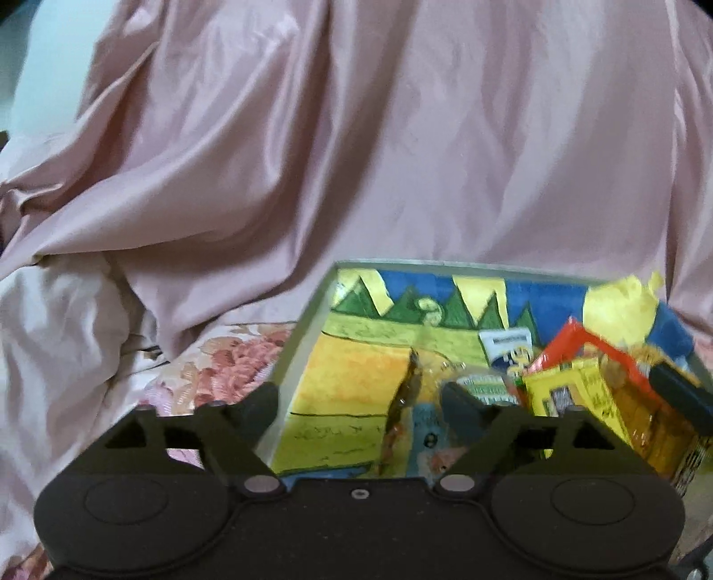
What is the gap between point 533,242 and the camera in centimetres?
39.8

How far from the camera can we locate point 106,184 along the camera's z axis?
0.215m

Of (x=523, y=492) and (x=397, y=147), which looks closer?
(x=523, y=492)

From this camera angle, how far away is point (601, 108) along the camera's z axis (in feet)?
0.878

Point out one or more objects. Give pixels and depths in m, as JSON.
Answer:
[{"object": "floral bedspread", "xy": [214, 374], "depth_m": 0.253}, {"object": "shallow grey-rimmed box", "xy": [293, 352], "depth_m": 0.241}]

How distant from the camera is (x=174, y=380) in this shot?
0.820ft

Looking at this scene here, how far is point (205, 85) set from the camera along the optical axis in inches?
11.22

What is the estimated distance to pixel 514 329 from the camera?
269 mm

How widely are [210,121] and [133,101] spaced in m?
0.152

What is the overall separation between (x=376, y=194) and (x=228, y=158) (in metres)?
0.211

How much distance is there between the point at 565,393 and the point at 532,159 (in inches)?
11.73

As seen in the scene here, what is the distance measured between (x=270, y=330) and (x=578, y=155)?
410 mm

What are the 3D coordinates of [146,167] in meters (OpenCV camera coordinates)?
(-0.185, -0.120, 0.226)

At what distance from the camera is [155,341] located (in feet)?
1.073

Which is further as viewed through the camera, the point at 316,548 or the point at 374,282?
the point at 374,282

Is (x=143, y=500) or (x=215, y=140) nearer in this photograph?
(x=143, y=500)

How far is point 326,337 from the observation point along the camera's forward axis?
28.5 cm

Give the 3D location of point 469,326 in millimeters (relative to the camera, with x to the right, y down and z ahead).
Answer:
(100, 18, 292)
